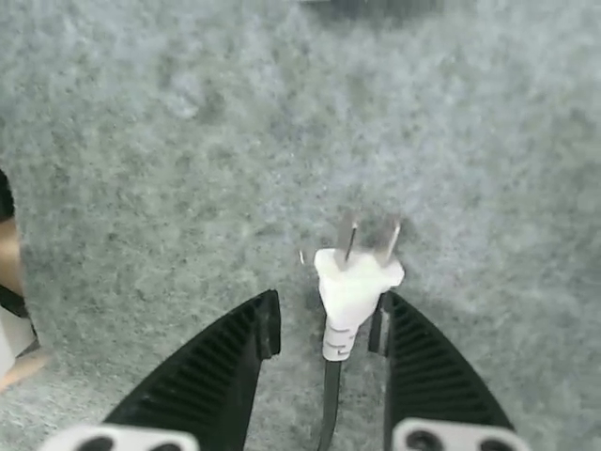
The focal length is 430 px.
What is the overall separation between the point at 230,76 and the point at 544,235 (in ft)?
0.354

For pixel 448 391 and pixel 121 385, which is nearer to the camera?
pixel 448 391

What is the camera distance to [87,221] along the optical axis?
15.1 centimetres

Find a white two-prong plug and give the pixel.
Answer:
(356, 275)

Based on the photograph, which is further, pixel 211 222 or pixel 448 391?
pixel 211 222

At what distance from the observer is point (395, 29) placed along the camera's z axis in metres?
0.114

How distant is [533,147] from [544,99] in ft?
0.044

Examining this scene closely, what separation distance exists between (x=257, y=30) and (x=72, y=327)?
5.38 inches

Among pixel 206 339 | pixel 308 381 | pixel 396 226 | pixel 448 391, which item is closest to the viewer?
pixel 448 391

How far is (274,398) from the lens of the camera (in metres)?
0.180

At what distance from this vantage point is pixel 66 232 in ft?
0.506

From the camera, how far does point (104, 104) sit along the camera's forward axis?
0.432ft

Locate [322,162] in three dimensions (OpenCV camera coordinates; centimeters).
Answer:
(0.8, -1.9, 13.2)

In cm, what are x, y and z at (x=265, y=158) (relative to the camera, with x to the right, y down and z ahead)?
(-1.0, -2.0, 13.4)

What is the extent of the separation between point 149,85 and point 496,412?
0.397 feet

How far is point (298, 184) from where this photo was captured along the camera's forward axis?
0.136 metres

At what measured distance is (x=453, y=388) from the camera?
3.41 inches

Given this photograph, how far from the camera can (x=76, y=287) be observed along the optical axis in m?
0.164
